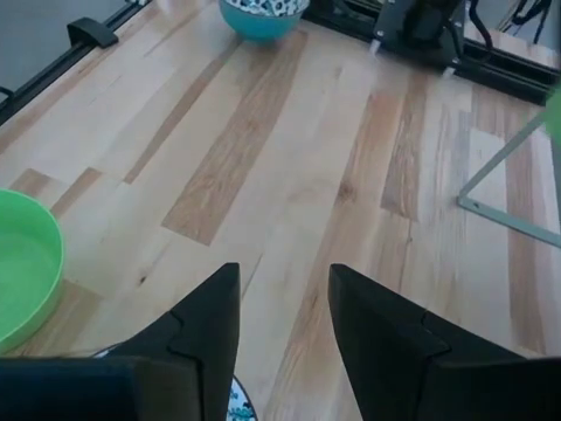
* **sensor-to-surface at 408,329 distance:** 0.07 meters
* **sensor-to-surface at 151,81 distance:** 0.42 meters
* **sensor-to-surface at 36,174 distance:** 0.32 meters
* **sensor-to-surface at 19,26 distance:** 1.39 meters
* **sensor-to-surface at 242,404 distance:** 0.21 meters
* **sensor-to-surface at 500,118 distance:** 0.52 meters
* **the surface at 379,268 z-depth:** 0.34 meters
* **3D dist the surface at 379,268 to the surface at 19,26:** 1.71 meters
